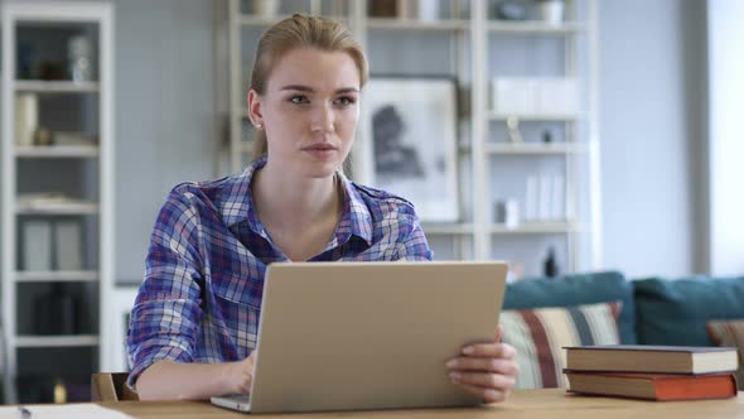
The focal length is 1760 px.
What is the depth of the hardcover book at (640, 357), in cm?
277.4
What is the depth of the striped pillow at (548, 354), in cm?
503.7
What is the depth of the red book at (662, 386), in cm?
275.6
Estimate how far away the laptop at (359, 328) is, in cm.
232.7
